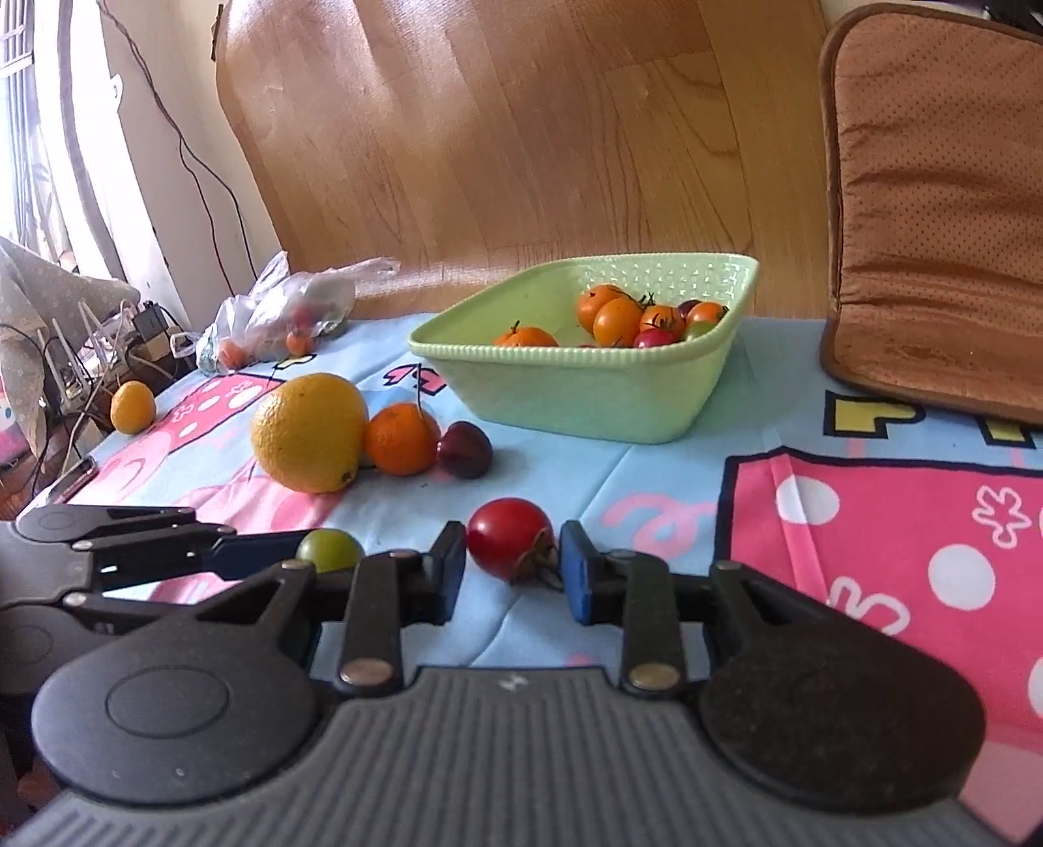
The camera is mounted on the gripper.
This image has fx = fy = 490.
Operator: 1 centimetre of clearance, enough for the dark purple fruit located at (465, 448)? True or false?
Robot: False.
Operator: In terms of depth, which comes first from the camera: the red cherry tomato located at (508, 533) or the dark purple fruit located at (465, 448)?
Robot: The red cherry tomato.
Operator: Exceeds 5.7 centimetres in width: the red cherry tomato located at (508, 533)? True or false?
Robot: False.
